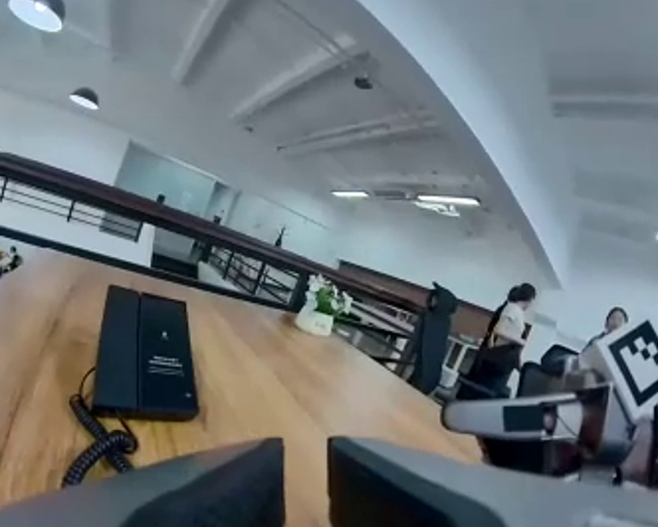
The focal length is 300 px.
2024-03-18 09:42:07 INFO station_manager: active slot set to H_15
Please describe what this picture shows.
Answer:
The picture shows a wooden table in an indoor space, with a black telephone-like device with a coiled cord and a white pot of flowers on it, gripper jaws in the foreground, and people in the background.
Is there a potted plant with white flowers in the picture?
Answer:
Yes, there is.
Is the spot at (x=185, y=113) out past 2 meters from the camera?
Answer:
yep
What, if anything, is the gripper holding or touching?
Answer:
The gripper does not appear to be holding anything.
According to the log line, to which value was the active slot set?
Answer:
H_15
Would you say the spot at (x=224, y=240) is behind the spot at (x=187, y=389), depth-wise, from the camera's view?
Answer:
yep
